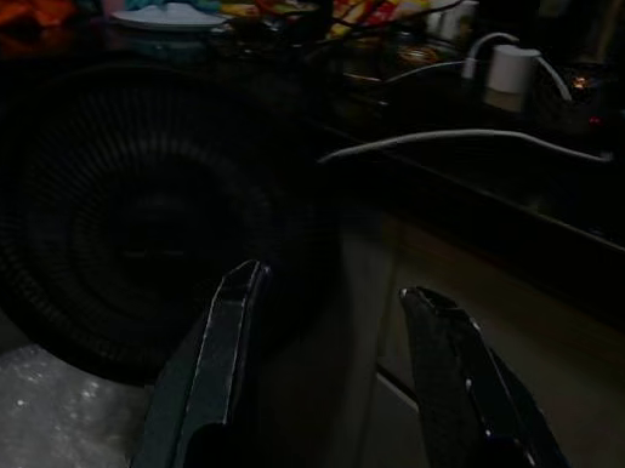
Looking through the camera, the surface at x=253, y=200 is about 44.0 cm away.
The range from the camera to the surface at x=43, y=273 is 43.7 cm.
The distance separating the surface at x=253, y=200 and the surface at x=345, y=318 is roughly 16.7 cm.
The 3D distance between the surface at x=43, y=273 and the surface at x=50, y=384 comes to 22.0 cm.
